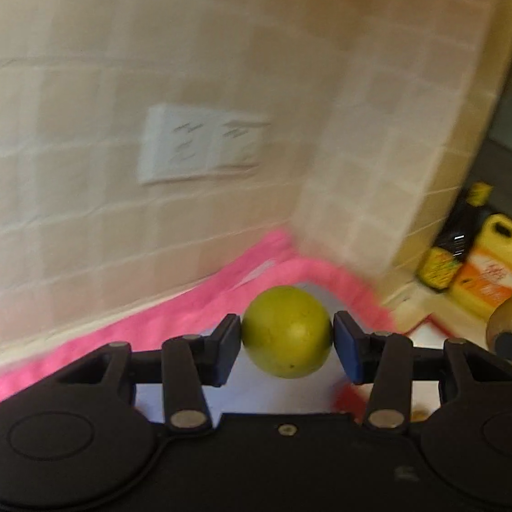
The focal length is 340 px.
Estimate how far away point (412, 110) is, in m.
0.447
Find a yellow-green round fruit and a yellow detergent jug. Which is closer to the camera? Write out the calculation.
Yellow-green round fruit: at (286, 326), depth ≈ 13.3 cm
Yellow detergent jug: at (501, 260), depth ≈ 62.4 cm
Depths: 13.3 < 62.4
Answer: yellow-green round fruit
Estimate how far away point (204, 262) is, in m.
0.502
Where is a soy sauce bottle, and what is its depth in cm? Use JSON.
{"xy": [448, 252], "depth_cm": 68.9}
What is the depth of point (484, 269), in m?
0.652
